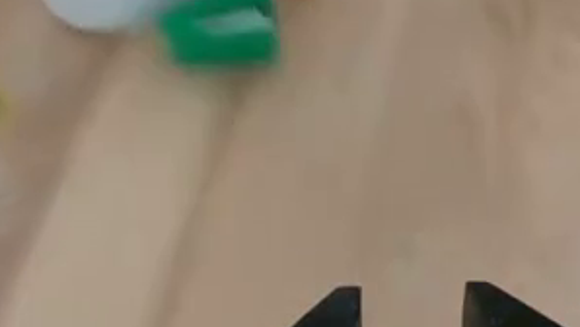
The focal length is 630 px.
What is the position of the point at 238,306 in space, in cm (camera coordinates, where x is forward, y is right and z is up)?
(18.1, -1.4, -4.1)

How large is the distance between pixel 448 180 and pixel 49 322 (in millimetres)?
126

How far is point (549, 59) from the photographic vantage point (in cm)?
21.9

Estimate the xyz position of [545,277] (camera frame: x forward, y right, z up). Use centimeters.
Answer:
(17.9, 7.7, -3.4)

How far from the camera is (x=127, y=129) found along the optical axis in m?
0.21

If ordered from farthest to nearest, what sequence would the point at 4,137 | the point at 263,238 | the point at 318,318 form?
the point at 4,137, the point at 263,238, the point at 318,318

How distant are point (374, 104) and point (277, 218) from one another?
5.3 cm

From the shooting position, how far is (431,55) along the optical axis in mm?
222

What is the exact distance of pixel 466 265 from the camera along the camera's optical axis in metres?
0.18

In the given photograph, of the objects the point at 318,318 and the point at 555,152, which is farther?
the point at 555,152

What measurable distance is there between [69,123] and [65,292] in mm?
59

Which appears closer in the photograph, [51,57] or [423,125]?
[423,125]

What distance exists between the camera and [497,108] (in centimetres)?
21.0

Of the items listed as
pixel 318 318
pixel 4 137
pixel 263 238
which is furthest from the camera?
pixel 4 137

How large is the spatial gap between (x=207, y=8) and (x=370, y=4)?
61 mm

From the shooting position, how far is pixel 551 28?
0.740 ft

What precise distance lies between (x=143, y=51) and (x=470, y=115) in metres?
0.12

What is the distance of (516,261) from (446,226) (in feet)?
0.08

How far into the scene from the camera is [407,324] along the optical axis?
0.17 meters

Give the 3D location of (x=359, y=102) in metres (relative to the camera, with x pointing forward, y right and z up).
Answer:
(0.214, 0.024, 0.021)

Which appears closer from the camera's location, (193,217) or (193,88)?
(193,217)

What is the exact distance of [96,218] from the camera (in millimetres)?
198

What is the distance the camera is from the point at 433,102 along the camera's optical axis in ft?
0.70
